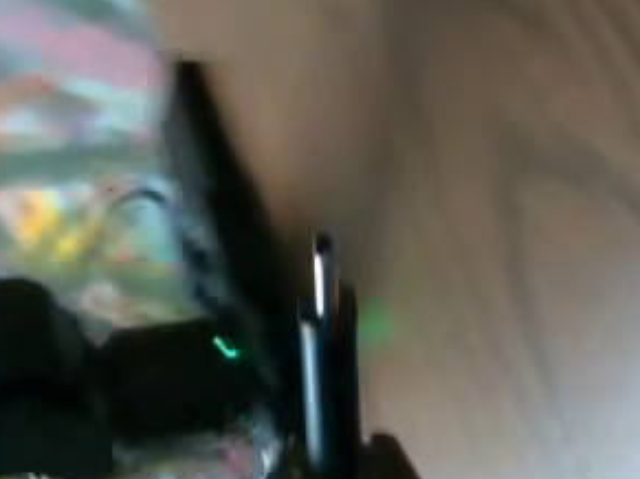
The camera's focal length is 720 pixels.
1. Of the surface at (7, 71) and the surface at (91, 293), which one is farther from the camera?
surface at (91, 293)
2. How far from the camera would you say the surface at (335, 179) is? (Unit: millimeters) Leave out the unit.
306
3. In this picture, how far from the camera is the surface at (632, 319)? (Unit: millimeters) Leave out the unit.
177
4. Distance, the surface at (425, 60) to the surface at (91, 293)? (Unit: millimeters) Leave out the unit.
1216
